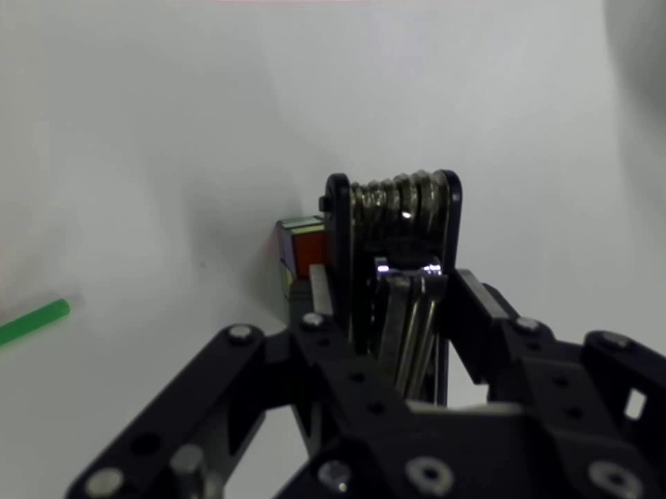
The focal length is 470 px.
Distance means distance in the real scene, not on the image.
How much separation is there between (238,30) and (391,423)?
18.5cm

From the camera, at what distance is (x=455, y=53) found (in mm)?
232

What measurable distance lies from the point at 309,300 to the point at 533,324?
6.4 centimetres

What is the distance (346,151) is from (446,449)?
168 millimetres

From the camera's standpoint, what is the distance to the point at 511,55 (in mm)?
238

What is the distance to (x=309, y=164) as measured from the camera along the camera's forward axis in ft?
0.731

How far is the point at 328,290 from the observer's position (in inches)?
6.28

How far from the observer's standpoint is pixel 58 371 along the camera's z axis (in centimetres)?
20.9

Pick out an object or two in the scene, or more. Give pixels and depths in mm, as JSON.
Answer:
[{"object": "stapler", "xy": [402, 244], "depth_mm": 163}]

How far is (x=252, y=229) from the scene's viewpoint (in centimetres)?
22.1

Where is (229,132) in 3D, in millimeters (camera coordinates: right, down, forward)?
(-47, -53, 212)

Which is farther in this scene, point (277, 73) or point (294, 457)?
point (294, 457)

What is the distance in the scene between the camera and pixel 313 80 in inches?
8.59

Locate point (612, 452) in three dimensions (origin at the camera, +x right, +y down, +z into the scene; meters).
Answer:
(0.044, 0.032, 0.080)

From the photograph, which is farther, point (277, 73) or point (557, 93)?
point (557, 93)

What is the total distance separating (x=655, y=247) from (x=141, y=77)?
27.4 centimetres

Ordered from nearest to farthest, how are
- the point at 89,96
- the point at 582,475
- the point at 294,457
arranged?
the point at 582,475 < the point at 89,96 < the point at 294,457

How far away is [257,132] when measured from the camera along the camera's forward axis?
0.215m
